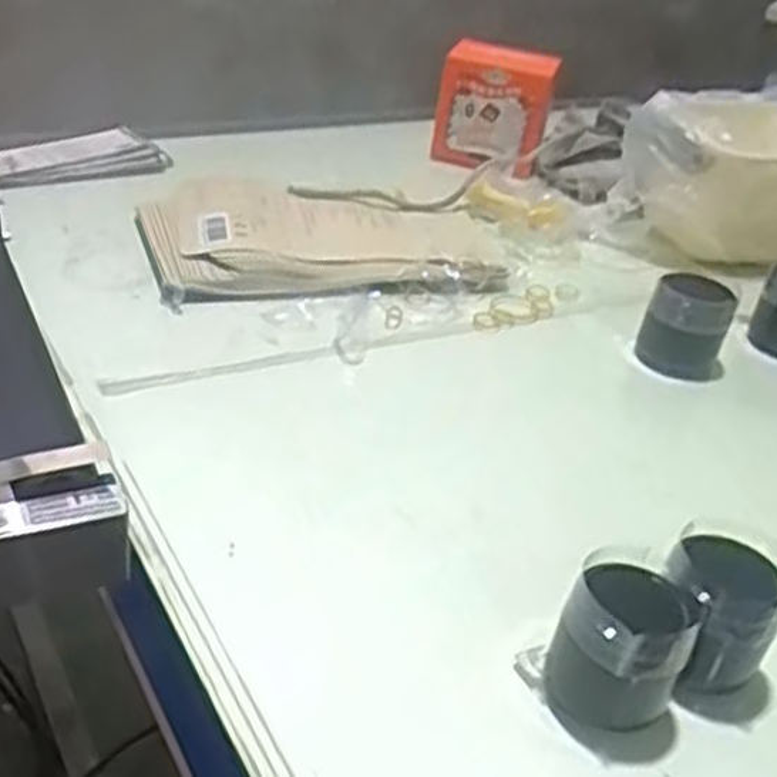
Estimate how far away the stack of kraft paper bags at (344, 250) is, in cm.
97.8
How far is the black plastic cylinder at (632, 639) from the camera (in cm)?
56.5
